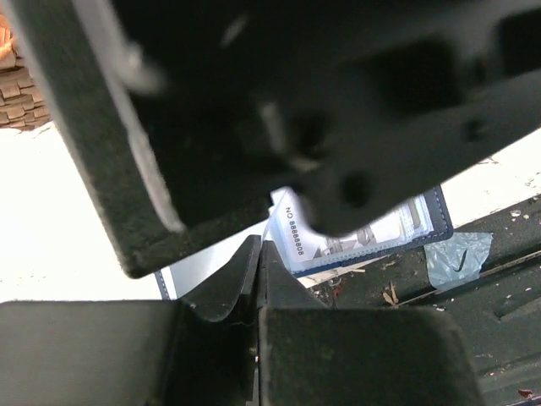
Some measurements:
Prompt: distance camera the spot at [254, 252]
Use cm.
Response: 12.5

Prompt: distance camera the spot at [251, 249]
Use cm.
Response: 12.9

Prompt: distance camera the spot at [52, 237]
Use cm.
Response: 21.5

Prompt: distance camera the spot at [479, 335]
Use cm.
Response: 16.5

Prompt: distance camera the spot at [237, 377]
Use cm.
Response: 6.6

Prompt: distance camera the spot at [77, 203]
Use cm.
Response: 21.0

